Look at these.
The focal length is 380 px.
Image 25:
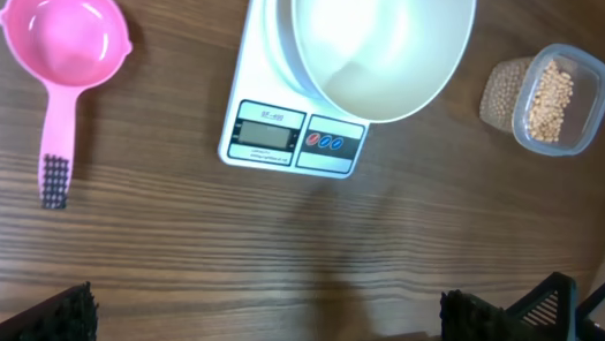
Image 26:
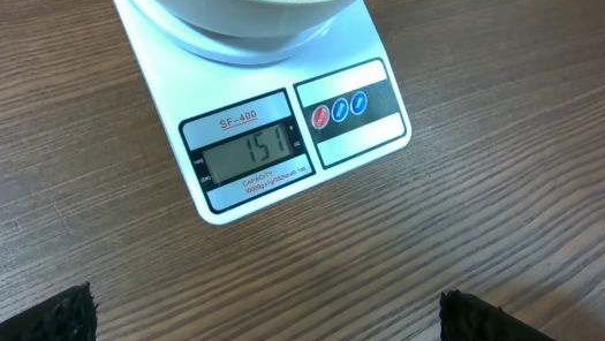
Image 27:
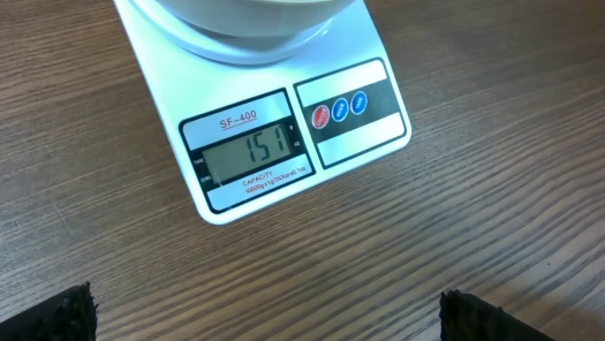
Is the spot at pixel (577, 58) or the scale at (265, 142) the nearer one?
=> The scale at (265, 142).
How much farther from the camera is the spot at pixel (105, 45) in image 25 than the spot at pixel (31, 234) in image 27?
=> 3 inches.
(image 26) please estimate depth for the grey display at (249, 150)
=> 8 inches.
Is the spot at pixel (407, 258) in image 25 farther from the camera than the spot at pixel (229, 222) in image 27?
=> Yes.
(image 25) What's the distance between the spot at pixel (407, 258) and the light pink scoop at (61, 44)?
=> 18 inches.
